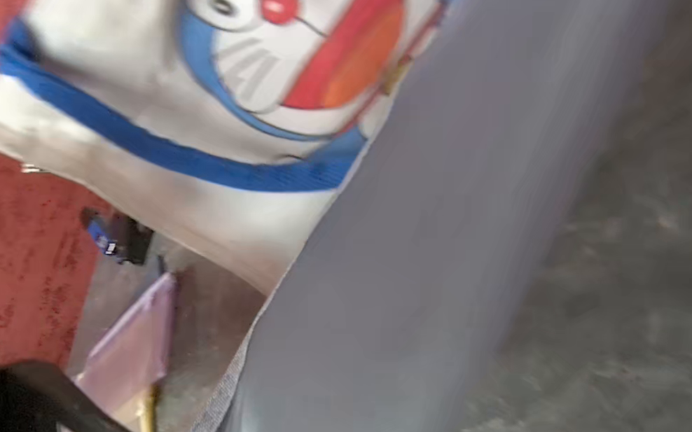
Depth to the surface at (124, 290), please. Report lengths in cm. 62.4 cm
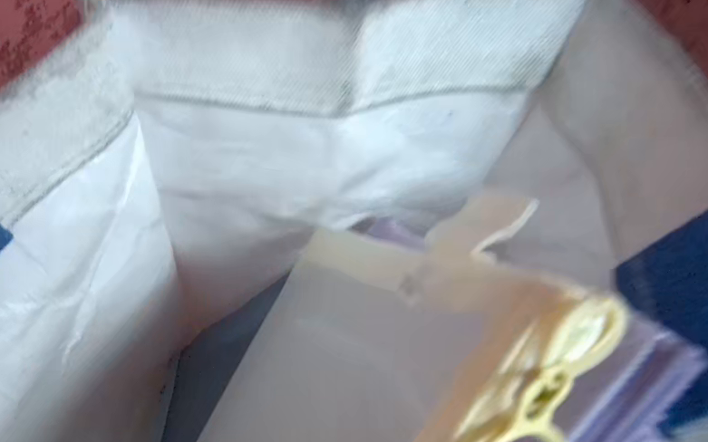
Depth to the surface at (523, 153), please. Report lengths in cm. 20.0 cm
